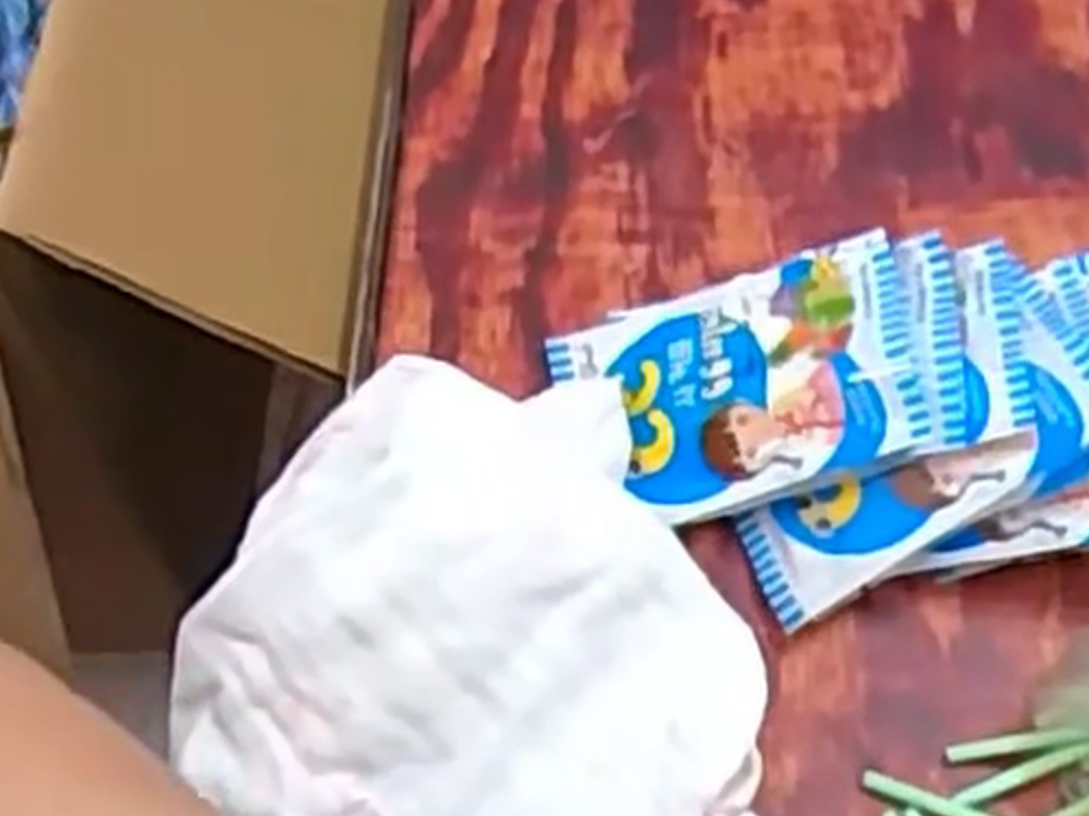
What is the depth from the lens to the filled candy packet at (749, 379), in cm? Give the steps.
Opposite edges: (554, 381), (900, 264)
Real span across the line of sight ≈ 9.9 cm
Span in the image = √((900 − 554)² + (381 − 264)²) = 365 px
Focal length ≈ 1640 px
Distance = focal length × real span ÷ span in the image = 1640 × 9.9 ÷ 365 = 44.5 cm
